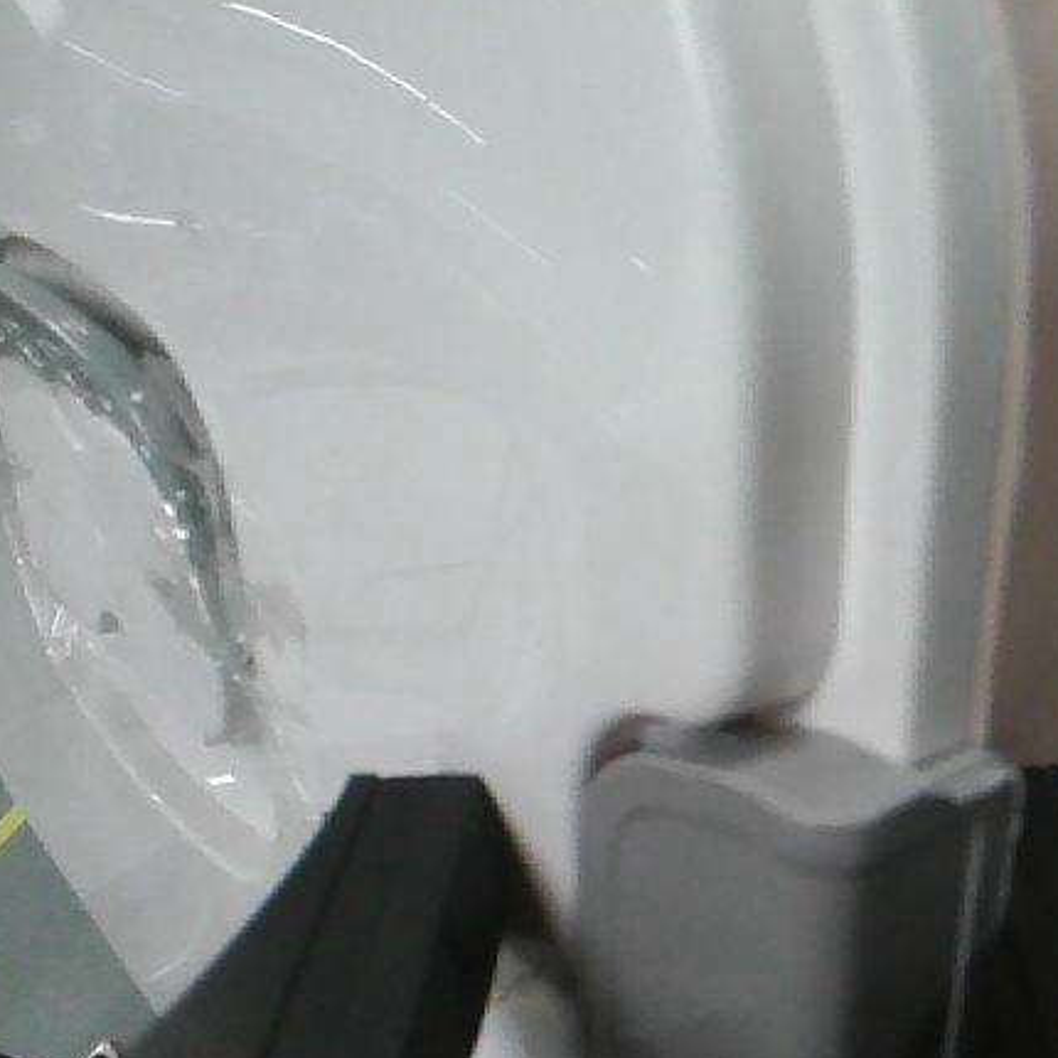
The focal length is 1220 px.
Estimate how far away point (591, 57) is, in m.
0.080
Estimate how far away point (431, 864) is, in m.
0.091
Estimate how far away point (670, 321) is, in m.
0.081
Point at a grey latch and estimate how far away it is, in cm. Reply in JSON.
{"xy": [793, 891], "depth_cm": 8.0}
